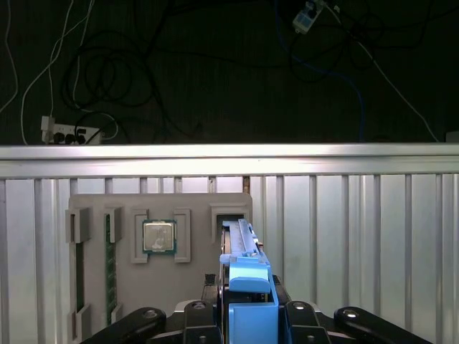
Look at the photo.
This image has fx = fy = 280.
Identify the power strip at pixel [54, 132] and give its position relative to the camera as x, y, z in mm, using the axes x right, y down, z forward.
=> (-698, -171, 1124)
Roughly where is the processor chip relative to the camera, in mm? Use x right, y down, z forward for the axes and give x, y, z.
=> (-76, 60, 307)
